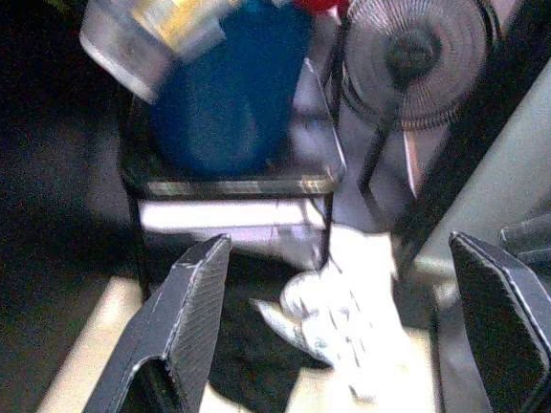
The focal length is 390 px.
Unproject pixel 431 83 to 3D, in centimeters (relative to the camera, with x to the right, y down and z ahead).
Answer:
(34.0, -26.7, 82.7)

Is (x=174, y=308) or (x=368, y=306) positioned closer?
(x=174, y=308)

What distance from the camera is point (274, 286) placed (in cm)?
87.7

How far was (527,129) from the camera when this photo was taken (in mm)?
751

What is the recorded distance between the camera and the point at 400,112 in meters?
0.88

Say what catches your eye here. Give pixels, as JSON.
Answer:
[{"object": "blue basket", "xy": [231, 88]}]

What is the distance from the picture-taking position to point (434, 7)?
2.447ft

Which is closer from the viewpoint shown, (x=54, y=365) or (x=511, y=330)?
(x=511, y=330)

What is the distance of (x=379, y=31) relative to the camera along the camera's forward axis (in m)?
0.80

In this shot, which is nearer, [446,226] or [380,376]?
[380,376]

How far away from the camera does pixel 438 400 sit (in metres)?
0.76

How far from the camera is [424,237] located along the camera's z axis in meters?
1.02

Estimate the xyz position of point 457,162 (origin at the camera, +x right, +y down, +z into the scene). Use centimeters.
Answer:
(43.5, -10.6, 91.0)

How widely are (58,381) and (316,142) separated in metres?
0.64

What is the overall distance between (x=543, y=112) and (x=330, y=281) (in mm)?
539

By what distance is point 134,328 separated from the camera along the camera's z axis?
0.08 metres

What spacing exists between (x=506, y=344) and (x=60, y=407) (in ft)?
2.70

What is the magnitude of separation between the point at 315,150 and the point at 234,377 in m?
0.45
